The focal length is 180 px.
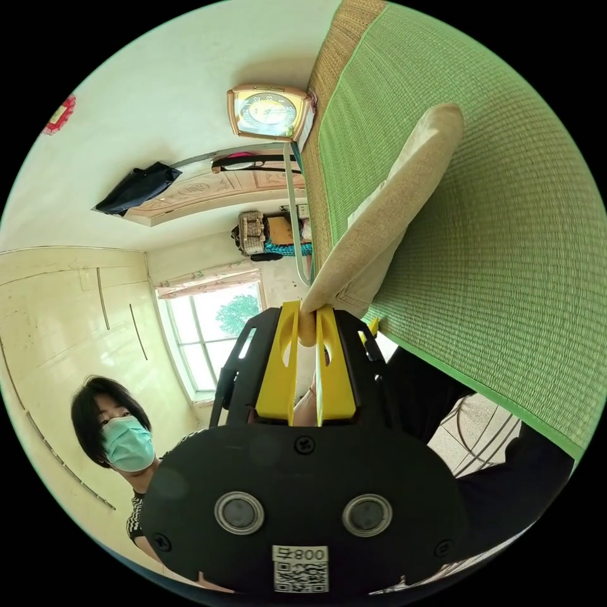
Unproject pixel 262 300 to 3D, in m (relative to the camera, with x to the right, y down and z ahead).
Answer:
(-0.734, -0.124, 2.892)

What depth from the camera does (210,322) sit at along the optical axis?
3059 millimetres

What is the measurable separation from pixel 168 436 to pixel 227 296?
293.1 cm

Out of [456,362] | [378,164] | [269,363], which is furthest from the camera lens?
[378,164]

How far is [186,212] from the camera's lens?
5.037 feet

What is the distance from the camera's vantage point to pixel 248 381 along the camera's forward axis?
6.8 centimetres

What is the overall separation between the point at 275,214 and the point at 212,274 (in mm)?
1391

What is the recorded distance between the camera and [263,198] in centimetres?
162.5

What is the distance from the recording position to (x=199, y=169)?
0.863 metres

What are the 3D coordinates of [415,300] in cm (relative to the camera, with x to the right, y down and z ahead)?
(17.0, -1.2, 24.8)

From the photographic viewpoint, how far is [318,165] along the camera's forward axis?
1.785 ft

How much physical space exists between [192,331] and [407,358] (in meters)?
3.744

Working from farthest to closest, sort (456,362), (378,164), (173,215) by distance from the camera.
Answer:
(173,215), (378,164), (456,362)

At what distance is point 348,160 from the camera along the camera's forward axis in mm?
353

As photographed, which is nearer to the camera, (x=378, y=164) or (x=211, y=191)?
(x=378, y=164)

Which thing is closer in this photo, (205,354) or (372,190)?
(372,190)

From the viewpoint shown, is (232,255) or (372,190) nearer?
(372,190)

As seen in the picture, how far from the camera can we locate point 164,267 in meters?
2.504

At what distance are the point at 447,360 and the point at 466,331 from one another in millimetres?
48

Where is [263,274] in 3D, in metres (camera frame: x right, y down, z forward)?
(-0.691, -0.525, 2.779)

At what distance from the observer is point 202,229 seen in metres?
2.122

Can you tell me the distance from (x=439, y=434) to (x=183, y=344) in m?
4.150

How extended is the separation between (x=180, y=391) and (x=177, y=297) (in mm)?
2048
